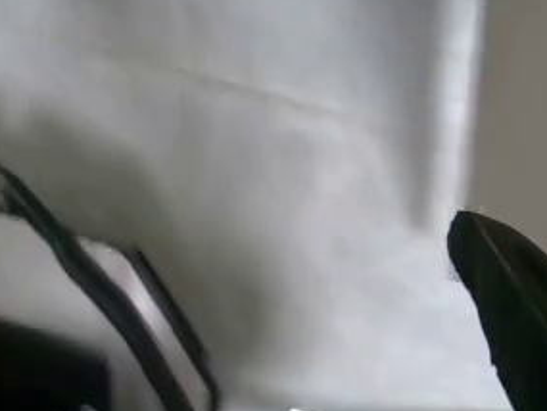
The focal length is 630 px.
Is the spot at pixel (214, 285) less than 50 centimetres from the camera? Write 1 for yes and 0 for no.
0
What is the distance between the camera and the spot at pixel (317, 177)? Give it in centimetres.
around 77.6 centimetres
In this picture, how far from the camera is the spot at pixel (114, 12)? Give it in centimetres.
around 77.4 centimetres
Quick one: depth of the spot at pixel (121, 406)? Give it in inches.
around 20.6 inches
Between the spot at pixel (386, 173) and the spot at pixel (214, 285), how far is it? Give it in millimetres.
around 243 millimetres
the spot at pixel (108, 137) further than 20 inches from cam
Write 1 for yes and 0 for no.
1
